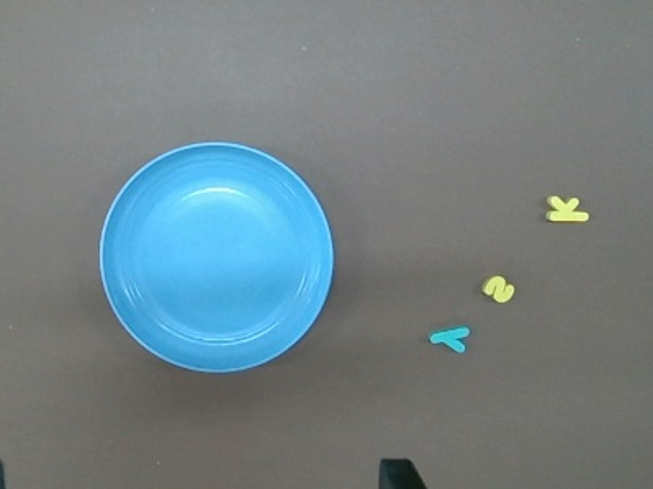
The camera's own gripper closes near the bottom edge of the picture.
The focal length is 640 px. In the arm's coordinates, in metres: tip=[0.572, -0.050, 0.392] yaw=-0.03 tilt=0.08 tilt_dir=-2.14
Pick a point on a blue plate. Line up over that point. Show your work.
Blue plate: at (216, 252)
Spot straight below the gripper: (240, 237)
Offset right in the picture ≈ -0.021 m
Offset up in the picture ≈ -0.014 m
Picture right, in the arm's axes = (cos(yaw), sin(yaw)) = (cos(-0.03), sin(-0.03)) = (1.000, -0.030)
Picture up, in the arm's axes = (-sin(yaw), cos(yaw)) = (0.030, 1.000)
Move = offset right × picture right + offset up × picture up = -0.021 × (1.000, -0.030) + (-0.014) × (0.030, 1.000) = (-0.021, -0.013) m
Target = tip + move = (0.572, -0.050) + (-0.021, -0.013) = (0.551, -0.063) m
Distance to move = √((-0.021)² + (-0.013)²) = 0.025 m
Lined up to begin with (within 0.02 m)? 0.025 ≥ 0.02, so no
